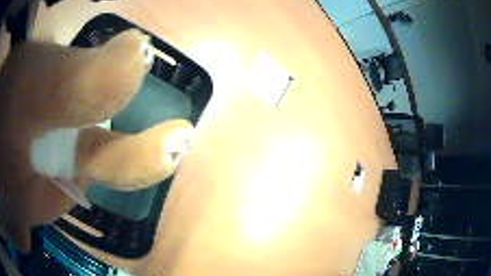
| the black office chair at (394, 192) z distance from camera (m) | 1.066 |
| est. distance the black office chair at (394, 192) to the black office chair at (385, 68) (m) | 2.107 |
